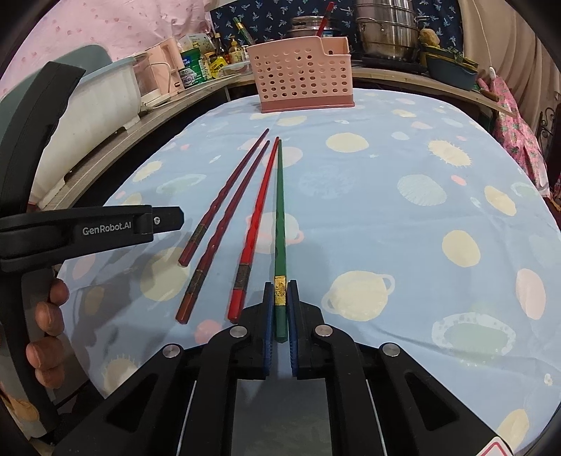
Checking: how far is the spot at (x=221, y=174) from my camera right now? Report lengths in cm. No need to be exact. Its depth is about 24 cm.
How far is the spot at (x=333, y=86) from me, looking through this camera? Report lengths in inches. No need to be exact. Somewhere near 13 in.
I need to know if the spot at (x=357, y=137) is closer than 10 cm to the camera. No
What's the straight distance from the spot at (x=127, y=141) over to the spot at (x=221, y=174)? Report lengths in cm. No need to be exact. ~25 cm
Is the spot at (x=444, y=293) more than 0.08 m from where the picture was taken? Yes
